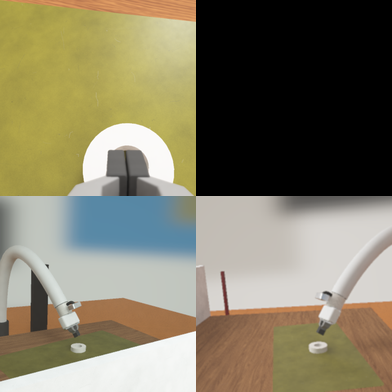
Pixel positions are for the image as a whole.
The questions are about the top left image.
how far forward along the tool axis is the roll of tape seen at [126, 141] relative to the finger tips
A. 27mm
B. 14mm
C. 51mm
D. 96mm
C
